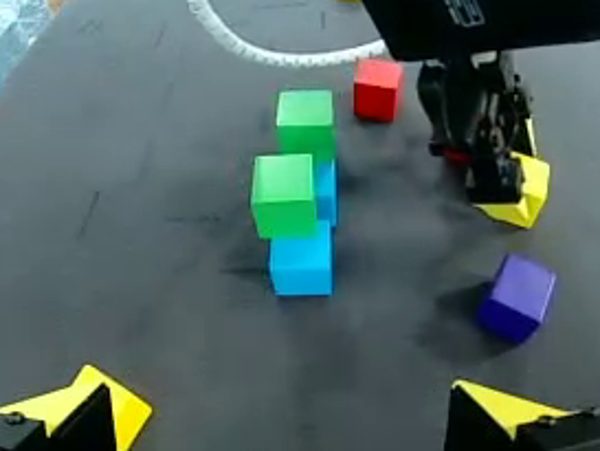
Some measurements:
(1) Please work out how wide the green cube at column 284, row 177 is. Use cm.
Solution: About 3.0 centimetres.
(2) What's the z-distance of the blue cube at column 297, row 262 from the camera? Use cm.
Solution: About 22.8 centimetres.
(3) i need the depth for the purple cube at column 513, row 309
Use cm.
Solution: About 19.9 centimetres.
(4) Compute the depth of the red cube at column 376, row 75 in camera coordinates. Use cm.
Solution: About 31.0 centimetres.
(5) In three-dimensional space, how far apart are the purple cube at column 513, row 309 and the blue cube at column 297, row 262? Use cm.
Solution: About 10.9 centimetres.
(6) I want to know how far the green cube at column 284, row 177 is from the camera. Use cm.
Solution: About 22.3 centimetres.
